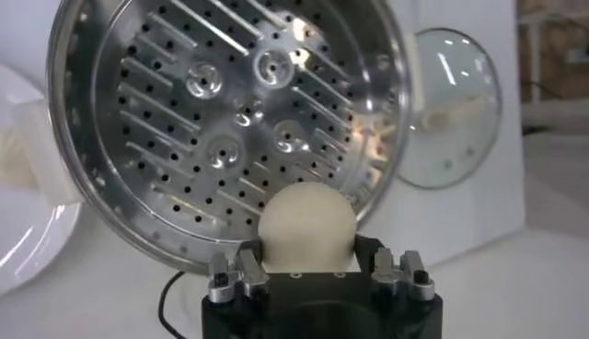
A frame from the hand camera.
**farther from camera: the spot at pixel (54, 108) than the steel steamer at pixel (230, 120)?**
no

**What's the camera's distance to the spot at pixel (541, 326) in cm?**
around 41.2cm

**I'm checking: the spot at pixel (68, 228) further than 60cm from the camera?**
no

